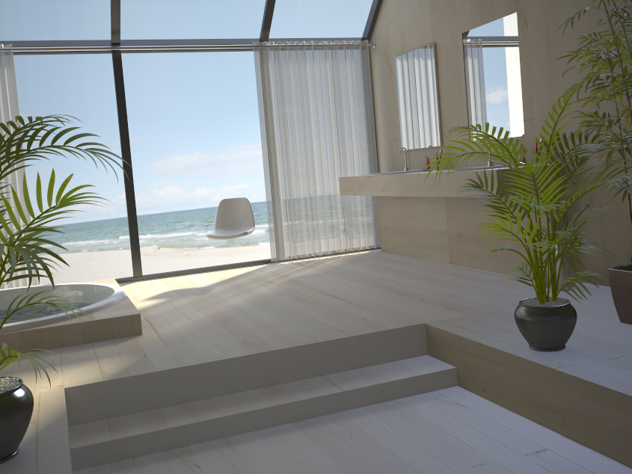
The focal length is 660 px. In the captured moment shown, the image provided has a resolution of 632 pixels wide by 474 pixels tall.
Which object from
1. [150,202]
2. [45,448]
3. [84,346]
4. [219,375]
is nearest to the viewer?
[45,448]

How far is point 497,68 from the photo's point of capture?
4.86 m

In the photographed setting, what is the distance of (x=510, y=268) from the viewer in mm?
4802

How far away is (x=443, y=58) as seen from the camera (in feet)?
18.0

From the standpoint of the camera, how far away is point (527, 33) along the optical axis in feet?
14.8

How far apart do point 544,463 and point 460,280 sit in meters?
2.33

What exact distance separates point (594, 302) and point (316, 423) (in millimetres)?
1796

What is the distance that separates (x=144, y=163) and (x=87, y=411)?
13.5 metres

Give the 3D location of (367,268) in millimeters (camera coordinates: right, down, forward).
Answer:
(436, 261, 5649)

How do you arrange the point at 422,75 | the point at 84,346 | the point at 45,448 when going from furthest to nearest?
the point at 422,75 → the point at 84,346 → the point at 45,448

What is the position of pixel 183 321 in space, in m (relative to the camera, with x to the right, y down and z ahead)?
(-0.82, 0.52, 4.11)

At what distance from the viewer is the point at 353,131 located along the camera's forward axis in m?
6.53

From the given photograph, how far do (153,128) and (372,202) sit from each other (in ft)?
34.4

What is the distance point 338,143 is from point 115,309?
3163 millimetres

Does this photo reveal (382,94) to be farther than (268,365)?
Yes

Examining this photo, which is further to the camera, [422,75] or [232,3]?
[232,3]

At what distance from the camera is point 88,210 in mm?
15456

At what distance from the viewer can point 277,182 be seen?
6.24 meters

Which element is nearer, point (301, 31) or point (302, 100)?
point (302, 100)

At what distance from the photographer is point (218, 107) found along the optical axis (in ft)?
52.9

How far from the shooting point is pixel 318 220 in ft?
21.1

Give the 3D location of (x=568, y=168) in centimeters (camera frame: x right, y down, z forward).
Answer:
(114, -31, 303)

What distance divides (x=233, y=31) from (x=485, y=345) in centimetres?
1437
